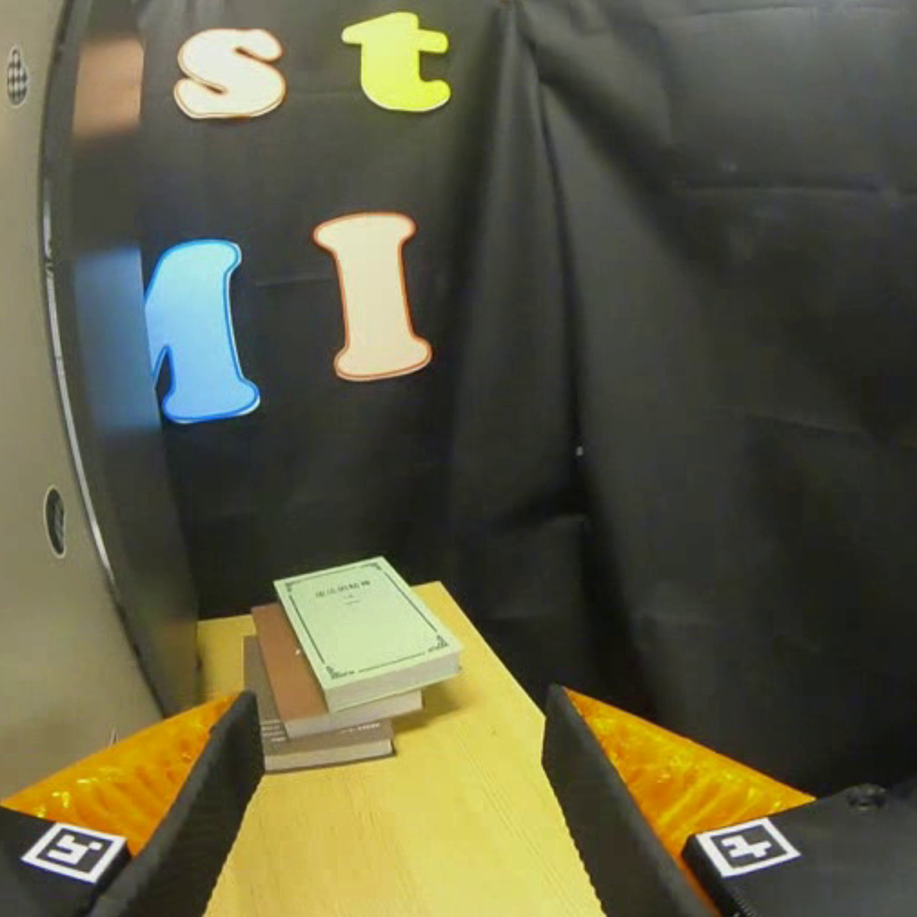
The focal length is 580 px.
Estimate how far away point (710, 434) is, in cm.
70.4
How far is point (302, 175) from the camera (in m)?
0.756
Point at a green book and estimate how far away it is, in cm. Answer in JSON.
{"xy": [374, 641], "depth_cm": 61.5}
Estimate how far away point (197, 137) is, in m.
0.677
